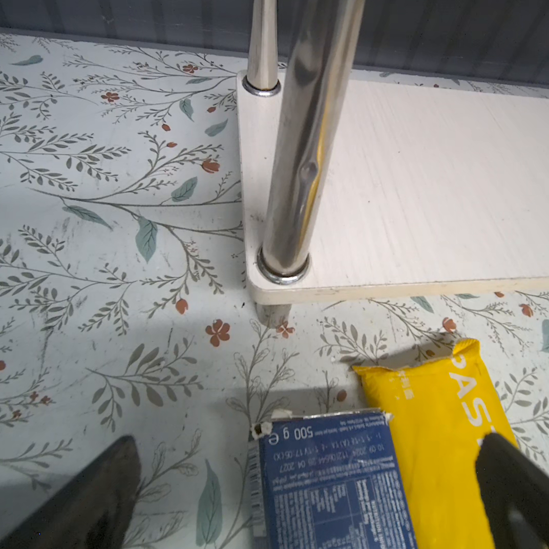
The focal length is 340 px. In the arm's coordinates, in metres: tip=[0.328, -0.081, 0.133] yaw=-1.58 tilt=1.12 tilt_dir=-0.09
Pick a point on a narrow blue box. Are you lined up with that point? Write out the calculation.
Narrow blue box: at (326, 485)
Spot straight below the gripper: (277, 485)
Error right in the image ≈ 0.024 m
Error up in the image ≈ 0.000 m
Image right, in the arm's axes = (cos(yaw), sin(yaw)) = (cos(-1.58), sin(-1.58)) = (-0.009, -1.000)
Image up, in the arm's axes = (-sin(yaw), cos(yaw)) = (1.000, -0.009)
Move = error right × image right + error up × image up = 0.024 × (-0.009, -1.000) + 0.000 × (1.000, -0.009) = (0.000, -0.024) m
New position = tip + move = (0.328, -0.081) + (0.000, -0.024) = (0.328, -0.105) m
Length of the move = √(0.000² + (-0.024)²) = 0.024 m
Lined up (within 0.02 m)? 0.024 ≥ 0.02, so no
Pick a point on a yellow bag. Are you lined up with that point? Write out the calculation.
Yellow bag: at (439, 398)
Spot straight below the gripper: (277, 485)
Error right in the image ≈ 0.095 m
Error up in the image ≈ 0.043 m
Image right, in the arm's axes = (cos(yaw), sin(yaw)) = (cos(-1.58), sin(-1.58)) = (-0.009, -1.000)
Image up, in the arm's axes = (-sin(yaw), cos(yaw)) = (1.000, -0.009)
Move = error right × image right + error up × image up = 0.095 × (-0.009, -1.000) + 0.043 × (1.000, -0.009) = (0.042, -0.095) m
New position = tip + move = (0.328, -0.081) + (0.042, -0.095) = (0.370, -0.176) m
Length of the move = √(0.042² + (-0.095)²) = 0.104 m
Lined up (within 0.02 m)? 0.104 ≥ 0.02, so no
